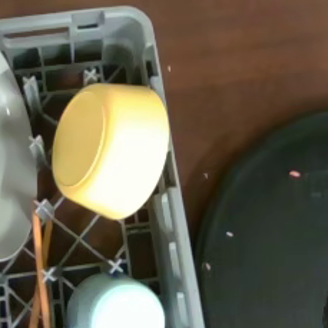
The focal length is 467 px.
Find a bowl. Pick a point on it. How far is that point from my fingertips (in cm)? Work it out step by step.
Where the fingertips would meet: pixel (97, 300), depth: about 9.5 cm
Bowl: pixel (109, 149), depth: about 34.7 cm
Forward = object depth - fingertip depth = 34.7 - 9.5 = 25.2 cm
Right of the fingertips: about 0.6 cm
Down from the fingertips: about -2.3 cm
Distance = sqrt(forward^2 + right^2 + down^2) = sqrt(25.2^2 + 0.6^2 + (-2.3)^2) = 25.3 cm
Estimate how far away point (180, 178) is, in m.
0.476
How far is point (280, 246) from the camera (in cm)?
45.6
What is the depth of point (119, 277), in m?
0.371
